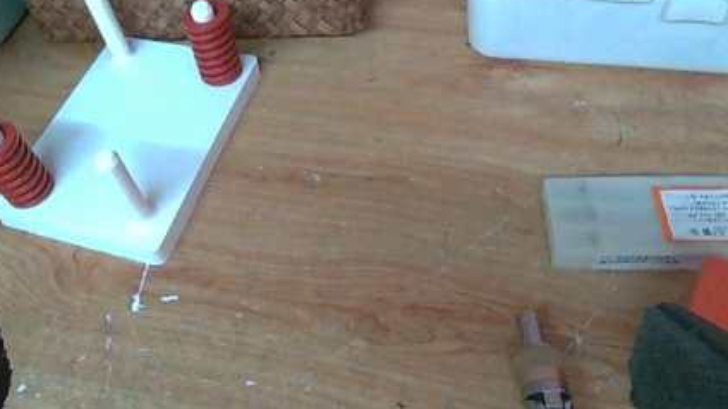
Tell me whether the small red spring at [11, 167] is left or right of the end effector.

left

how far do the fingers have to go forward to get to the small red spring at [11, 167]

0.249 metres

